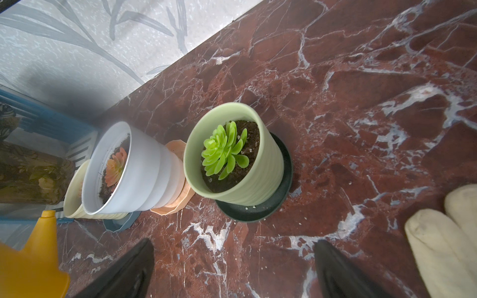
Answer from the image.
Can you tell me the distance from the gripper's fingers to the succulent at pixel column 224, row 149?
11 centimeters
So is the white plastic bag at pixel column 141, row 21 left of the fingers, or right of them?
not in view
In the approach direction, what's the distance between the fingertips and the dark round saucer at pixel column 257, row 210?
11 centimeters
